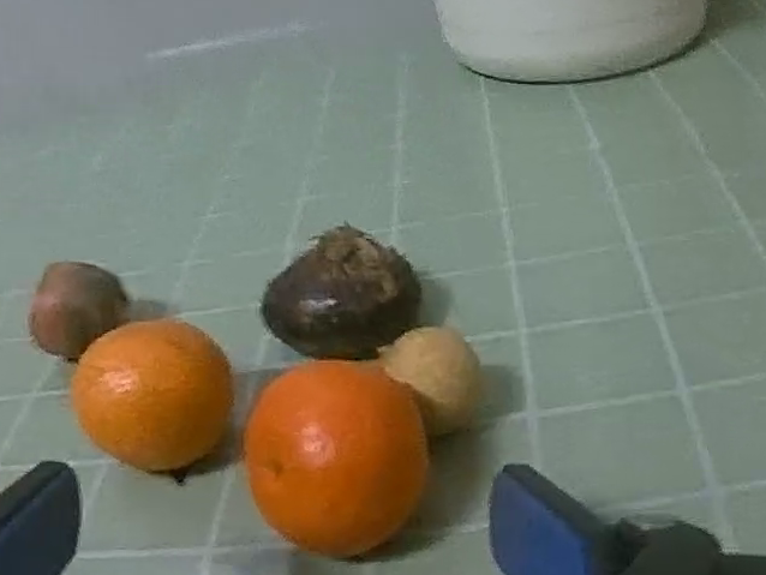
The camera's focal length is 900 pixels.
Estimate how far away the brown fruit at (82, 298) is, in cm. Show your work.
Actual span ≈ 3.0 cm
Edge pixels: (58, 357), (97, 265)
Apparent span = √((97 - 58)² + (357 - 265)²) = 100 px
Depth = focal length · actual span / apparent span = 900 · 3.0 / 100 = 27.0 cm
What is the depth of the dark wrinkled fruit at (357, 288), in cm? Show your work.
Actual span ≈ 3.8 cm
Edge pixels: (293, 348), (397, 252)
Apparent span = √((397 - 293)² + (348 - 252)²) = 142 px
Depth = focal length · actual span / apparent span = 900 · 3.8 / 142 = 24.1 cm
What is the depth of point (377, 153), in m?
0.352
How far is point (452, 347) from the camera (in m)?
0.195
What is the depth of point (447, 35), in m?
0.398
